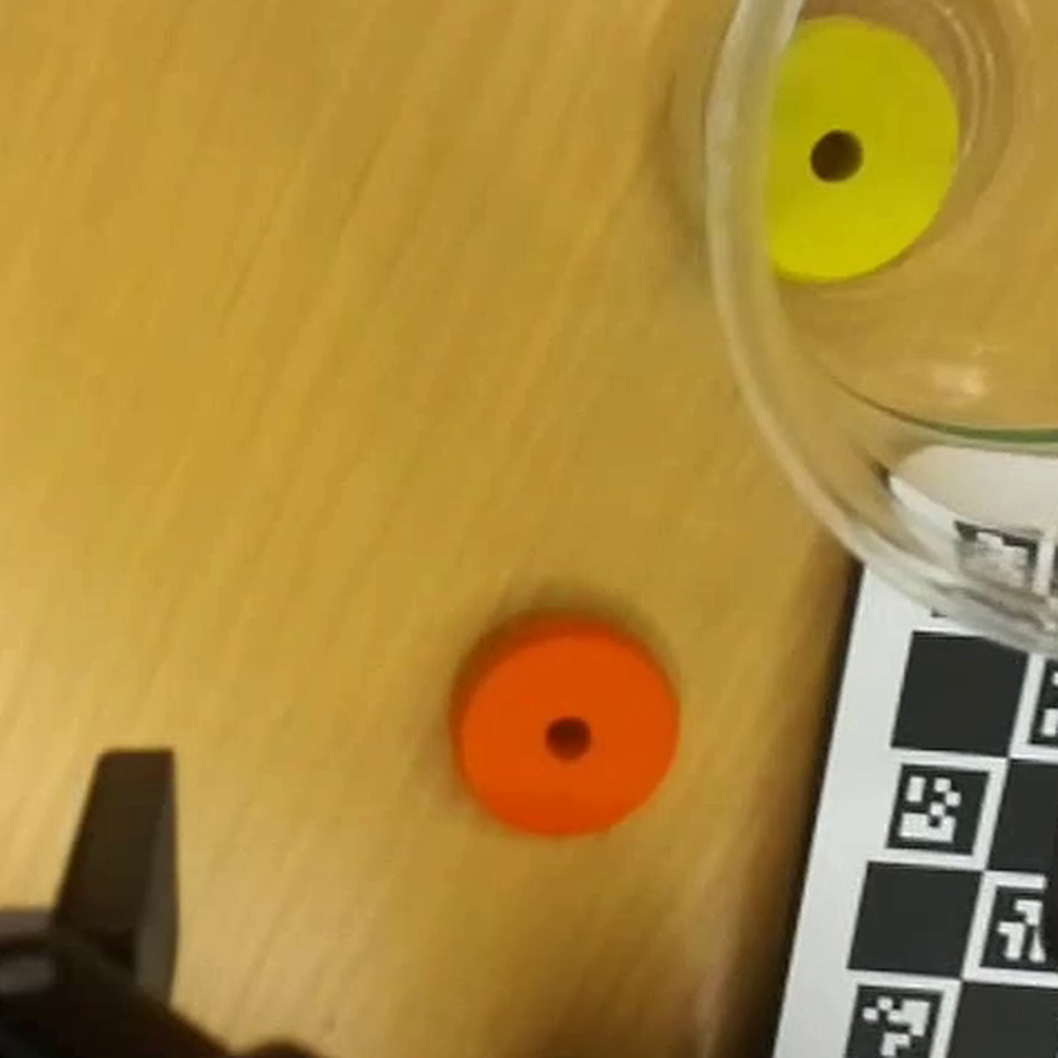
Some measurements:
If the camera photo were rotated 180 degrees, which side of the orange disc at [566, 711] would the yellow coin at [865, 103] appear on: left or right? left
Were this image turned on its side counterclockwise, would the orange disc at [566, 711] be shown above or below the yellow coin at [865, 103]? below
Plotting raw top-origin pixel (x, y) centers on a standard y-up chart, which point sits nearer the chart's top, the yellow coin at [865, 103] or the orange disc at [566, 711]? the orange disc
